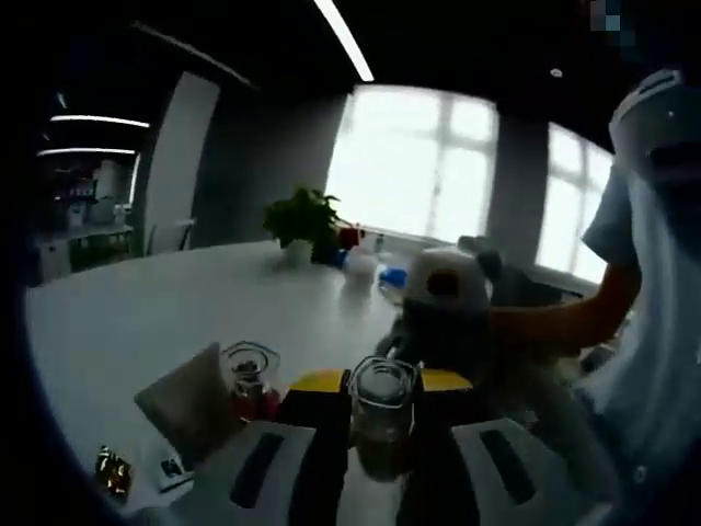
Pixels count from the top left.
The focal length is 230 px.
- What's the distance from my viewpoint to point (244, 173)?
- ~2397 mm.
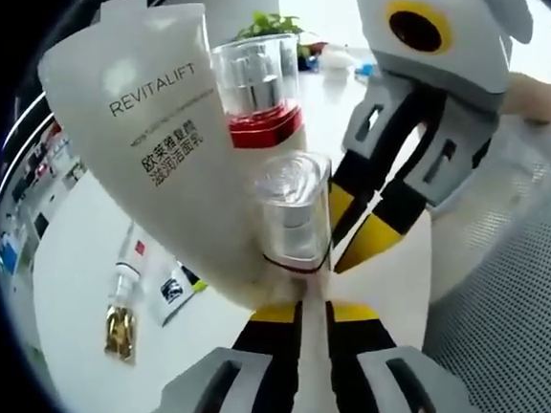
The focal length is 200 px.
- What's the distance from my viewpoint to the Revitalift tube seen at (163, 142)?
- ~47 mm.
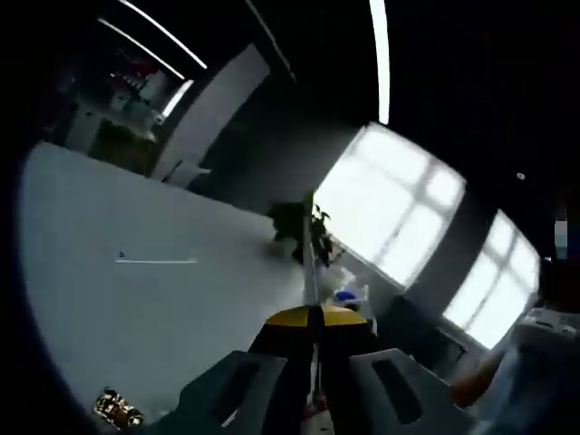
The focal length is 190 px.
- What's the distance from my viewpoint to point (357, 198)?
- ~2352 mm.
